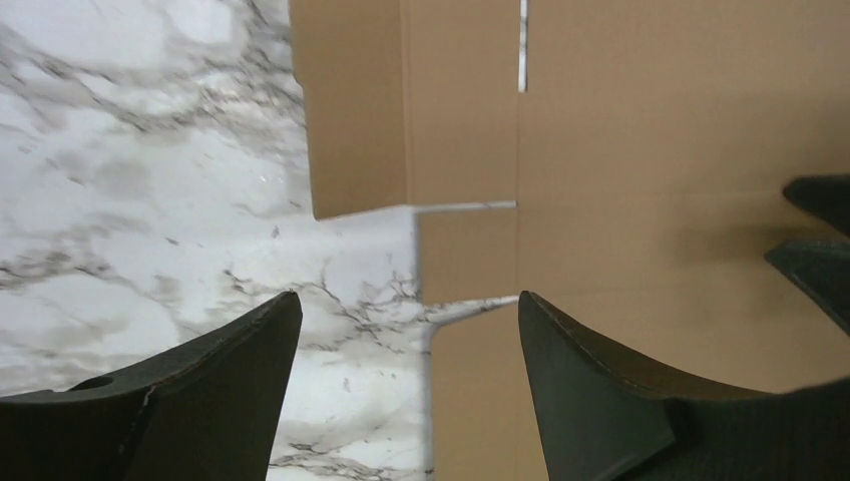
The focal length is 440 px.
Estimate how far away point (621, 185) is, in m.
0.256
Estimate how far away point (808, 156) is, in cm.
26.5
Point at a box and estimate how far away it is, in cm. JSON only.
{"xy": [680, 107], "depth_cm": 24.8}
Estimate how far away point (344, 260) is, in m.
0.249
